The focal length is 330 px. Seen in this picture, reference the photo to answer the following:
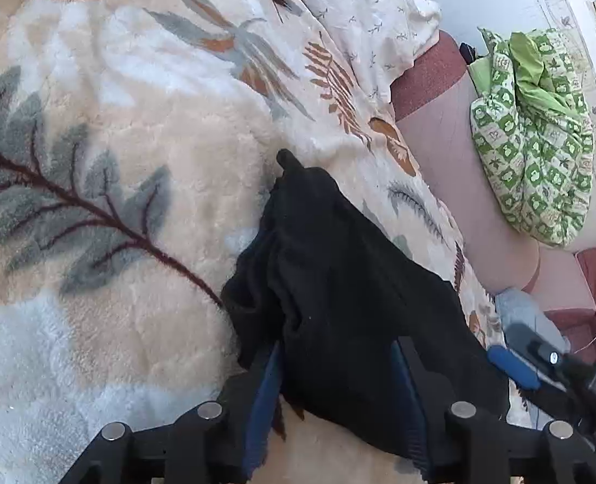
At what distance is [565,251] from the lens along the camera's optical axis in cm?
96.8

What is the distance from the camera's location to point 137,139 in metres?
0.11

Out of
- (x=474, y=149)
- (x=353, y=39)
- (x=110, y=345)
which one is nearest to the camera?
(x=110, y=345)

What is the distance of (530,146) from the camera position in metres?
0.55

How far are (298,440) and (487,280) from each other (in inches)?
32.36

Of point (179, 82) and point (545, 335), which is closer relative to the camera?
point (179, 82)

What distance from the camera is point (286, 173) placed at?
0.16m

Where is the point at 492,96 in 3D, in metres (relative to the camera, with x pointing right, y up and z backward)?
(0.370, 0.293, -0.527)

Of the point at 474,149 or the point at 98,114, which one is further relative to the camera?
the point at 474,149

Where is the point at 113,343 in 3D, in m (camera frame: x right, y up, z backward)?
(-0.057, -0.030, -0.087)

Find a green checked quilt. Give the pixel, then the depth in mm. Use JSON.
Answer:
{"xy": [534, 148], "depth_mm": 543}

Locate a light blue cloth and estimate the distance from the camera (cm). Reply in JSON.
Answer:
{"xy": [524, 311], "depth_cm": 70.6}

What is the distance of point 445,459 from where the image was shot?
0.194 ft

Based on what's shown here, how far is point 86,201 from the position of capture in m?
0.09

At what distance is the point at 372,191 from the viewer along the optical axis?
13.28 inches

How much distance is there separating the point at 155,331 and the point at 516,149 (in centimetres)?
69.5

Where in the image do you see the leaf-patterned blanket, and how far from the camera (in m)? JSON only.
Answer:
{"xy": [68, 165], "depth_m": 0.091}

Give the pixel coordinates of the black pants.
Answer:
(339, 284)

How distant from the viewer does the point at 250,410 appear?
79mm

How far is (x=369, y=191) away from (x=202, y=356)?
26.3cm

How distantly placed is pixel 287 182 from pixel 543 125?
65.5 centimetres

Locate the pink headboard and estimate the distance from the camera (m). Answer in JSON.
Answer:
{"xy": [453, 154], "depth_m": 0.611}
